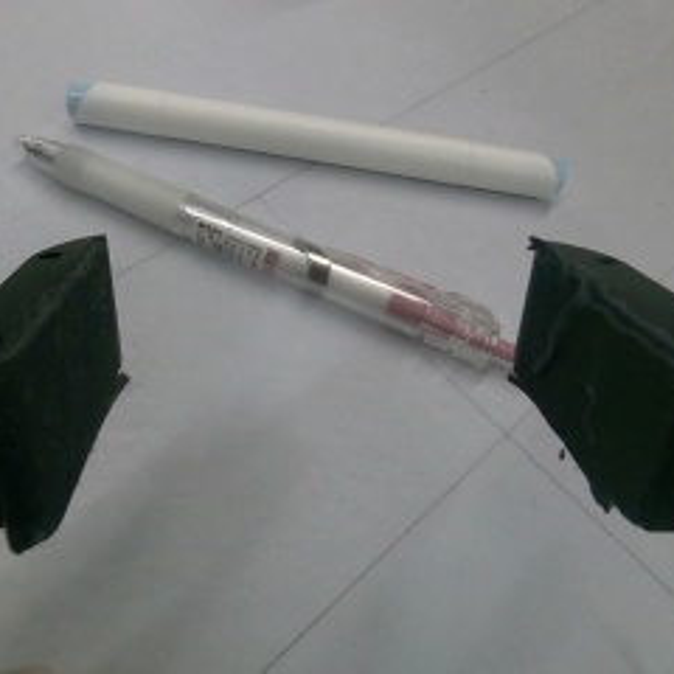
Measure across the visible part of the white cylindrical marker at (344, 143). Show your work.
Real size ~ 14.6 cm
Edges: (68, 98), (564, 179)
Size in pixels = sqrt((564 - 68)**2 + (179 - 98)**2) = 503 px
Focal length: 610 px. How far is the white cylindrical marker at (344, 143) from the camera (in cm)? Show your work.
Depth = focal length * real size / size in pixels = 610 * 14.6 / 503 = 17.7 cm
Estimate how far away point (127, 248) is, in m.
0.161
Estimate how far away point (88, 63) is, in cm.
19.8
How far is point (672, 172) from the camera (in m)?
0.193
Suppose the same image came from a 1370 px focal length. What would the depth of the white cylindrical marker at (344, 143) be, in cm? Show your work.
Depth = focal length * real size / size in pixels = 1370 * 14.6 / 503 = 39.8 cm
